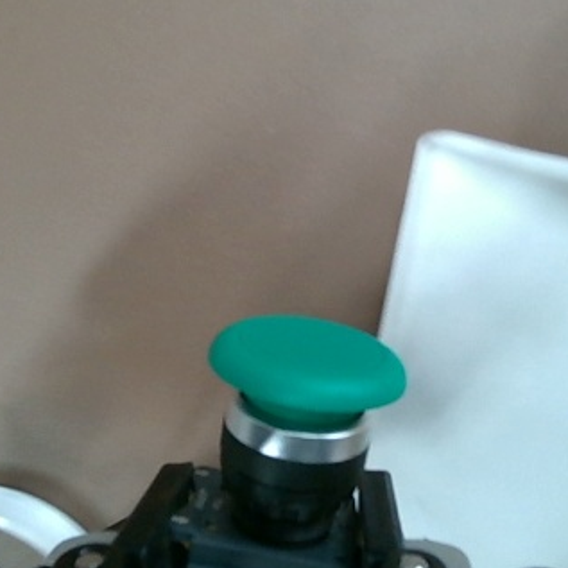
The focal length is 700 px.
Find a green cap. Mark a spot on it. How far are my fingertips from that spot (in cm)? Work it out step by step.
Where the fingertips would meet: pixel (277, 509), depth: about 16.4 cm
Green cap: pixel (309, 371), depth: about 13.2 cm
Forward = object depth - fingertip depth = 13.2 - 16.4 = -3.2 cm
Right of the fingertips: about 0.8 cm
Down from the fingertips: about -3.8 cm
Distance = sqrt(forward^2 + right^2 + down^2) = sqrt((-3.2)^2 + 0.8^2 + (-3.8)^2) = 5.0 cm
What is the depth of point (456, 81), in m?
0.321
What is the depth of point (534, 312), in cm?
25.3
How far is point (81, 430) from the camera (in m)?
0.409
